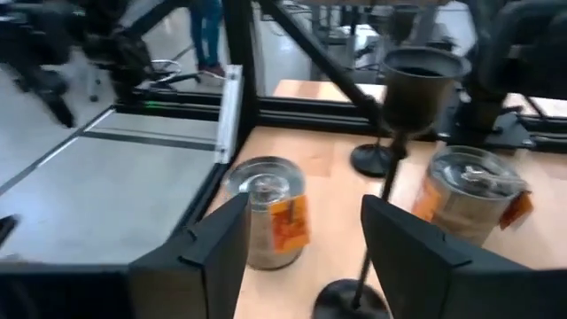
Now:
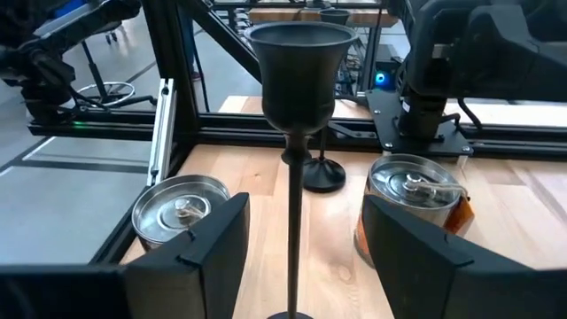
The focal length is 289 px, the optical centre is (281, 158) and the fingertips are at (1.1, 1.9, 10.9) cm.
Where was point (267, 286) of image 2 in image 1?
[329, 258]
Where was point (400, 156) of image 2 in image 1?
[461, 148]
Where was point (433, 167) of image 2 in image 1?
[493, 160]
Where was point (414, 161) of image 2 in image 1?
[474, 153]
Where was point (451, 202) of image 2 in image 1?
[511, 194]
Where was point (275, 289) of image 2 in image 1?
[336, 260]
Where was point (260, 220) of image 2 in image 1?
[320, 199]
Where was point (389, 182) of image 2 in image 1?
[448, 171]
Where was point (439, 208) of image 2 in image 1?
[498, 199]
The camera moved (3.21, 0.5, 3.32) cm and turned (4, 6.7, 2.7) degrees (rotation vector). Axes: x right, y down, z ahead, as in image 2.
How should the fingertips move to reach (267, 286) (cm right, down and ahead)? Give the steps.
In image 1: (329, 258)
Lens distortion: small
Without the rotation = (329, 258) rotated by (-4, -6.7, -2.7) degrees = (301, 278)
Shift in x = 301 - 267 = 34 px
Pixels from centre = 301 - 281 = 20 px
Depth = (focal length * move right - pixels from centre * move ahead) / shift = (289 * 3.21 - 20 * 3.32) / 34 = (927.69 - 66.4) / 34 = 861.29 / 34 = 25.3 cm
Right of the camera: about -1.3 cm
Down from the camera: about 11.4 cm
Offset = (right, down, depth) - fingertips = (-1.3, 11.4, 25.3) - (1.1, 1.9, 10.9) = (-2.4, 9.5, 14.4) cm
Is that point where the fingertips would close? no
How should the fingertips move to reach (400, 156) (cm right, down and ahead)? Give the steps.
In image 1: (461, 148)
Lens distortion: small, but the shift is too small to rely on once the turn is undone
Depth by eye: about 27.1 cm
Right of the camera = (x - centre x) * depth / focal length = (400 - 281) * 27.1 / 289 = 11.2 cm
Down from the camera = (y - centre y) * depth / focal length = (156 - 158) * 27.1 / 289 = -0.2 cm
Offset = (right, down, depth) - fingertips = (11.2, -0.2, 27.1) - (1.1, 1.9, 10.9) = (10.1, -2.1, 16.2) cm
Is that point where the fingertips would close? no
